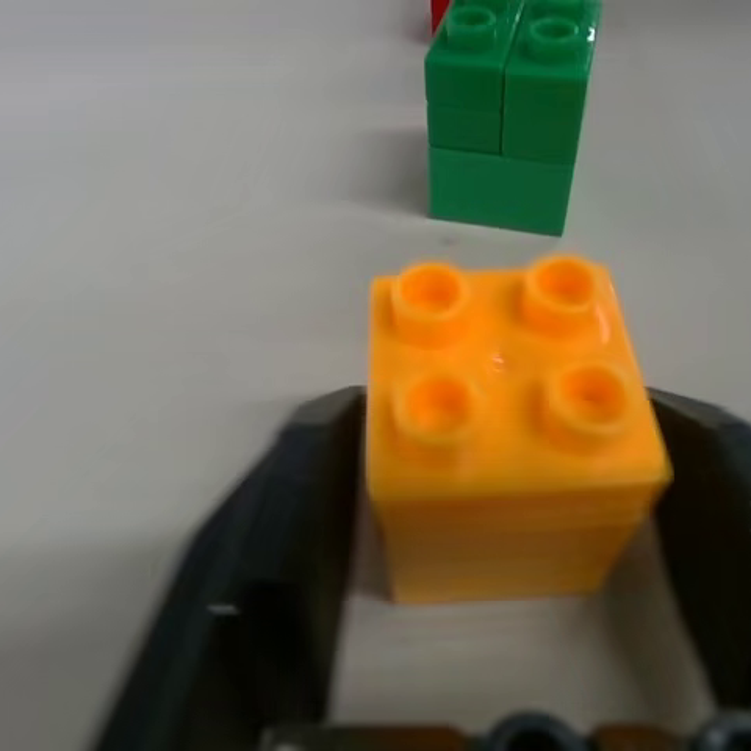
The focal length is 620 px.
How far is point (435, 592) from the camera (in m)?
0.086
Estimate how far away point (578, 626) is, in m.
0.087
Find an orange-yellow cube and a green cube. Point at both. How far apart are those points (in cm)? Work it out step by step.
Orange-yellow cube: at (517, 460), depth ≈ 7.0 cm
Green cube: at (477, 188), depth ≈ 12.8 cm
Offset across the image ≈ 4.9 cm
Depth offset = 12.8 − 7.0 = 5.8 cm
Distance = √(offset across the image² + depth offset²) = √(4.9² + 5.8²) = 7.6 cm
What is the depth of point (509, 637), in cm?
8.6
